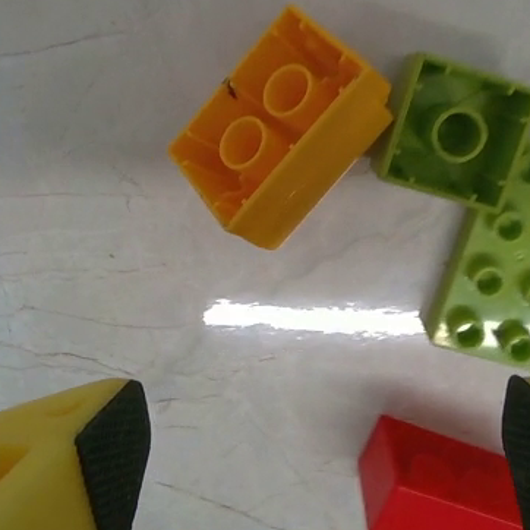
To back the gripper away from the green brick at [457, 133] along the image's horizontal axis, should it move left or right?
left

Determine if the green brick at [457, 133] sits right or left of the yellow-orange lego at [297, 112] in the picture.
right

